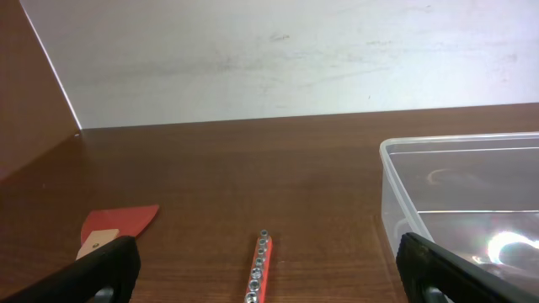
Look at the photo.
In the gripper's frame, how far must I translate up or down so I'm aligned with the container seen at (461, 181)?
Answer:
down: 3.7 inches
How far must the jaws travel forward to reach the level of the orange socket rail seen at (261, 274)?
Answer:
4.3 inches
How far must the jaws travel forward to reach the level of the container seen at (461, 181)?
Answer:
7.7 inches
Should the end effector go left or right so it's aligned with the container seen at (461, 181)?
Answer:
right
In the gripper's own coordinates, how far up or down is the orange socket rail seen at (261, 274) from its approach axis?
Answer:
down: 5.7 inches
